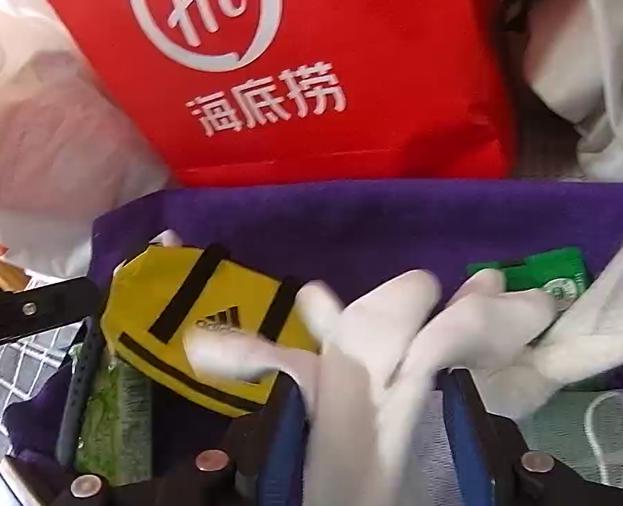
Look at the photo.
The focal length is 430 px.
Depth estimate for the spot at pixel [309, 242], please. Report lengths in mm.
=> 242 millimetres.
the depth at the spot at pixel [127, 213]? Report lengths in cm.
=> 29 centimetres.
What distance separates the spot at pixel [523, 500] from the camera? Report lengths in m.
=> 0.06 metres.
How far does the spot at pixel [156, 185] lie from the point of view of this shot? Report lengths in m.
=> 0.32 metres.
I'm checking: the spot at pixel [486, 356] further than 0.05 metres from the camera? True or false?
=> True.
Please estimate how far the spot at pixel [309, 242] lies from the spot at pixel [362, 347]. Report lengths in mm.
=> 111 millimetres.
